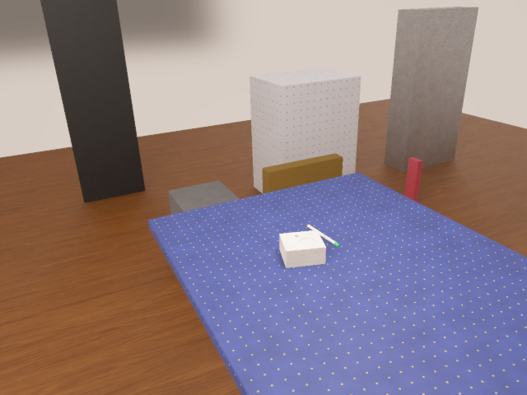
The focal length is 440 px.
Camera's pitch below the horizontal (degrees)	24°
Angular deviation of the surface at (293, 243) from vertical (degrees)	90°
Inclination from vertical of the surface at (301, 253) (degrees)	2°
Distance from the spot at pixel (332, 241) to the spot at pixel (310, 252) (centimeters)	12.2 centimeters
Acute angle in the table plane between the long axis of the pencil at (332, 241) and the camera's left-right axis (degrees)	59°
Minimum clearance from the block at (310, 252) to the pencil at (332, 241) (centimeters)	3.9 centimeters
